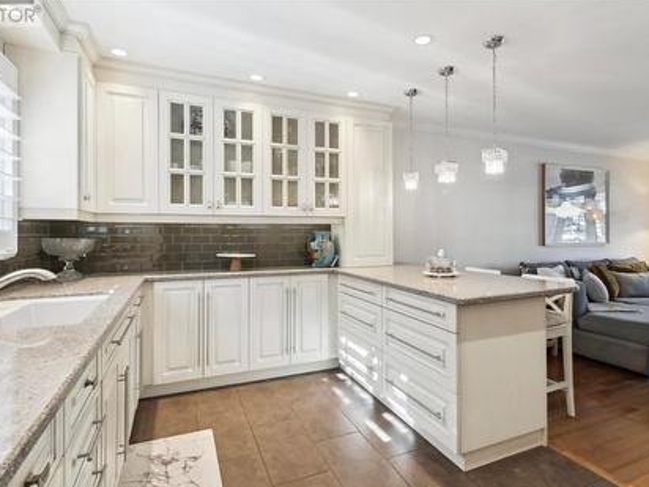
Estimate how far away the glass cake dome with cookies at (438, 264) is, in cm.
260.7
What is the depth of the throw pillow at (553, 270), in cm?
406.1
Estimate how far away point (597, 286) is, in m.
4.13
